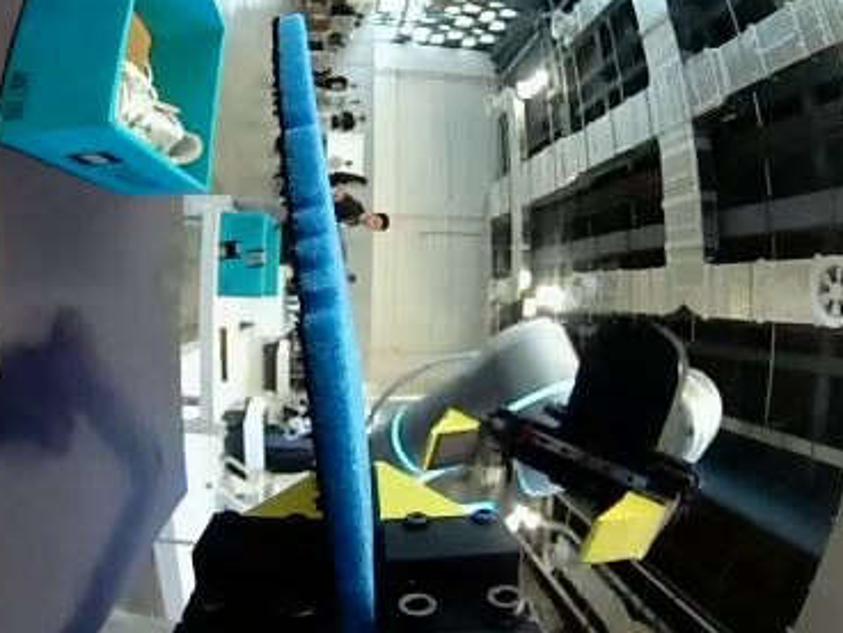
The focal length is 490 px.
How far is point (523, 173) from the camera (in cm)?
870.2
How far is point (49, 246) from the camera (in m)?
0.48
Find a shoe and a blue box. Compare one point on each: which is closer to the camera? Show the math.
Shoe: at (154, 120), depth ≈ 54.6 cm
Blue box: at (246, 232), depth ≈ 157.1 cm
Depths: 54.6 < 157.1
Closer to the camera: shoe
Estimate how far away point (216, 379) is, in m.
1.52
